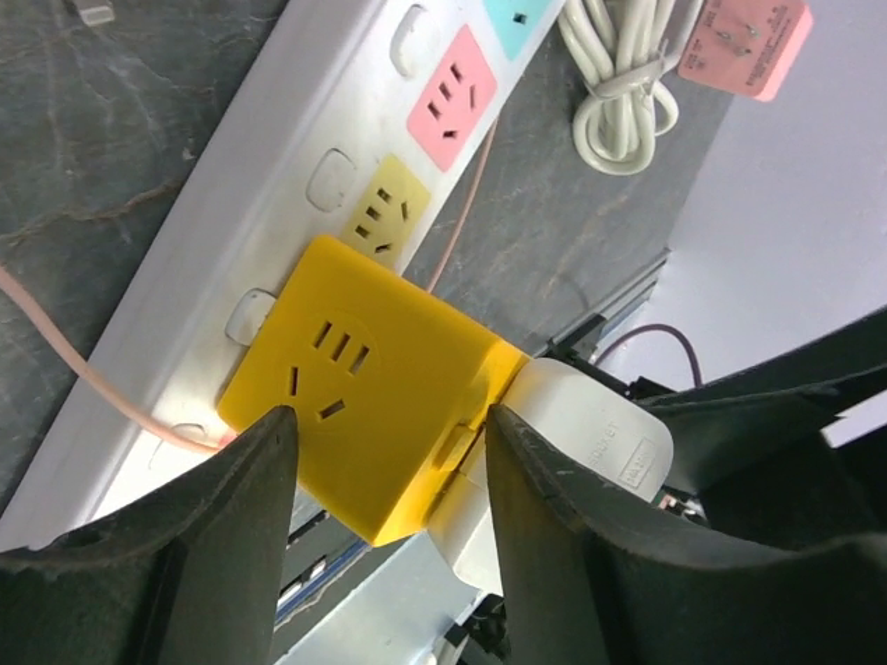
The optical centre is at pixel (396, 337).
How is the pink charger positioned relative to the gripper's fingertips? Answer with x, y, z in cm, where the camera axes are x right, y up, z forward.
(23.5, 21.8, 24.4)

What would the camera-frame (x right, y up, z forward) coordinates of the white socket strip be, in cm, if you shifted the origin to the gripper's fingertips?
(-1.2, 8.1, -0.5)

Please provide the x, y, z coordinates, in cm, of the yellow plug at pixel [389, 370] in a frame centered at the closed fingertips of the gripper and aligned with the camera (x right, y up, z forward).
(0.0, 1.0, -0.1)

